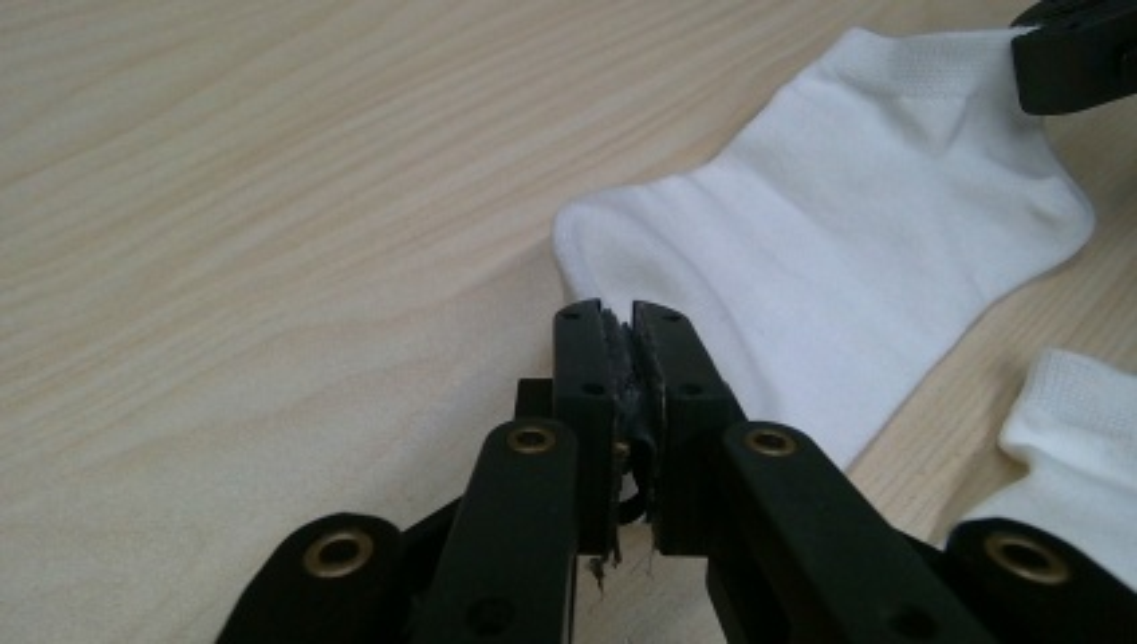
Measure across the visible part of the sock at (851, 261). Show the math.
Physical size: about 8.7 cm
Edges: (762, 114), (921, 375)
Size in pixels = sqrt((921 - 762)^2 + (375 - 114)^2) = 306 px
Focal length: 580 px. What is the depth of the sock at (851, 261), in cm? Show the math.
Distance from the camera = focal length * physical size / size in pixels = 580 * 8.7 / 306 = 16.5 cm
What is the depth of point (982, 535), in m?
0.059
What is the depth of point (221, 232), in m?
0.145
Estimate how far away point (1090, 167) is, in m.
0.194
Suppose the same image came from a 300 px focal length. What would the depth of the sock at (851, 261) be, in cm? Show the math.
Distance from the camera = focal length * physical size / size in pixels = 300 * 8.7 / 306 = 8.5 cm
